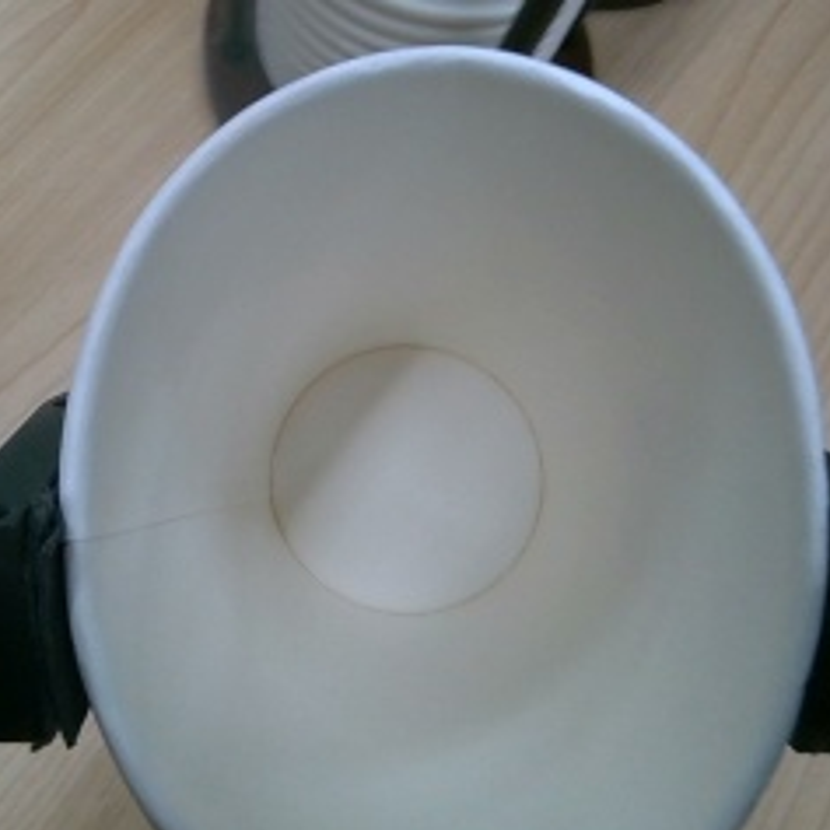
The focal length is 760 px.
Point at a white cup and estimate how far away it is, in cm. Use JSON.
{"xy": [443, 492], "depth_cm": 12.9}
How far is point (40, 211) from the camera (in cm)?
19.5
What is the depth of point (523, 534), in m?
0.122
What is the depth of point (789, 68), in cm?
23.0
